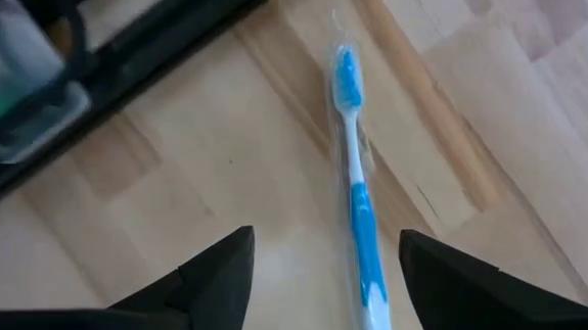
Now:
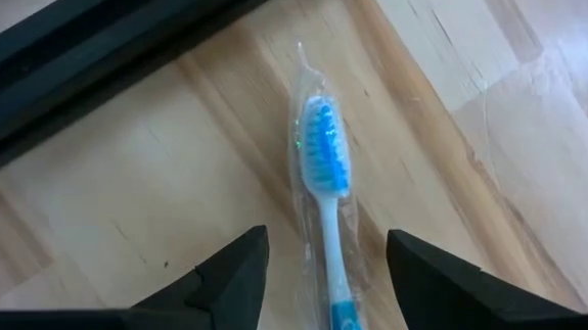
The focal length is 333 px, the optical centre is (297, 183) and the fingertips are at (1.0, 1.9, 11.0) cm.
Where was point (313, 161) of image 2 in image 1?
[341, 88]
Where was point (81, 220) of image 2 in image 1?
[179, 135]
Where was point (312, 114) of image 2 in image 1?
[340, 56]
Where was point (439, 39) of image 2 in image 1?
[412, 0]
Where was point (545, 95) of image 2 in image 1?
[492, 37]
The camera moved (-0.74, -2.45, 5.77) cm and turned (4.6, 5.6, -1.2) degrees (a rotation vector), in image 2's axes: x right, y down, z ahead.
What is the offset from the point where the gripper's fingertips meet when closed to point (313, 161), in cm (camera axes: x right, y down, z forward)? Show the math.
Match in image 1: (341, 88)
Lens distortion: small
Corrected for the turn = (341, 88) rotated by (-4.6, -5.6, 1.2) degrees = (309, 118)
Parallax in y = 118 − 161 = -43 px
Pixels from centre = 118 − 183 = -65 px
Depth = (focal length × move down − pixels from centre × move ahead) ÷ parallax = (333 × (-2.45) − (-65) × 5.77) ÷ (-43) = (-815.85 − (-375.05)) ÷ (-43) = -440.8 ÷ (-43) = 10.3 cm
Right of the camera = (x − centre x) × depth ÷ focal length = (313 − 297) × 10.3 ÷ 333 = 0.5 cm
Down from the camera = (y − centre y) × depth ÷ focal length = (161 − 183) × 10.3 ÷ 333 = -0.7 cm
Offset = (right, down, depth) − fingertips = (0.5, -0.7, 10.3) − (1.0, 1.9, 11.0) = (-0.5, -2.6, -0.7) cm
Between the fingers? no
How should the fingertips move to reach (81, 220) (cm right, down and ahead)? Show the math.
Match in image 1: (179, 135)
Lens distortion: small
Corrected for the turn = (179, 135) rotated by (-4.6, -5.6, 1.2) degrees = (143, 158)
Parallax in x = 143 − 81 = 62 px
Pixels from centre = 143 − 297 = -154 px
Depth = (focal length × move right − pixels from centre × move ahead) ÷ parallax = (333 × (-0.74) − (-154) × 5.77) ÷ 62 = (-246.42 − (-888.58)) ÷ 62 = 642.16 ÷ 62 = 10.4 cm
Right of the camera = (x − centre x) × depth ÷ focal length = (81 − 297) × 10.4 ÷ 333 = -6.7 cm
Down from the camera = (y − centre y) × depth ÷ focal length = (220 − 183) × 10.4 ÷ 333 = 1.2 cm
Offset = (right, down, depth) − fingertips = (-6.7, 1.2, 10.4) − (1.0, 1.9, 11.0) = (-7.7, -0.7, -0.6) cm
Between the fingers? no
